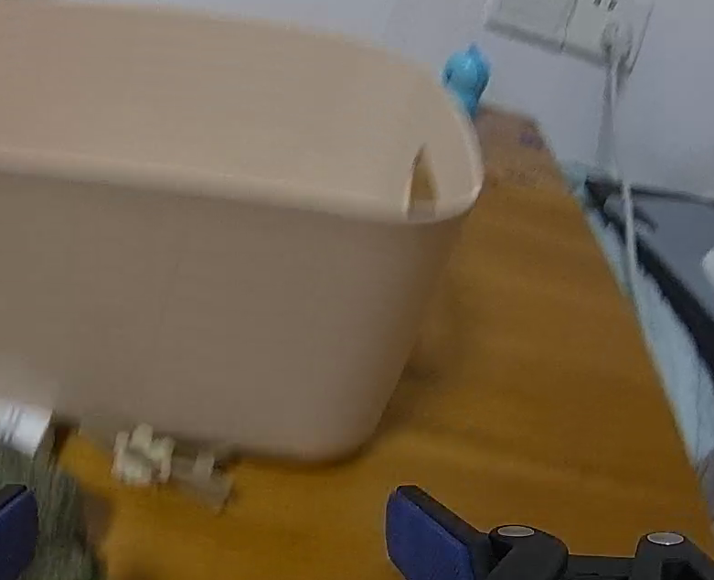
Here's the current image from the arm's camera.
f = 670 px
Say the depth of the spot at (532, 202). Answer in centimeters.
51.6 cm
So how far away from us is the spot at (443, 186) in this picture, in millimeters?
256 mm
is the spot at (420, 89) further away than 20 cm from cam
yep
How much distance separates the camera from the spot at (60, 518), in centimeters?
18.2 cm
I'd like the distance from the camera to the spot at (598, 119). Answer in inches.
28.4 in
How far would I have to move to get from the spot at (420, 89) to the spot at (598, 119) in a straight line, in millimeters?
481 mm
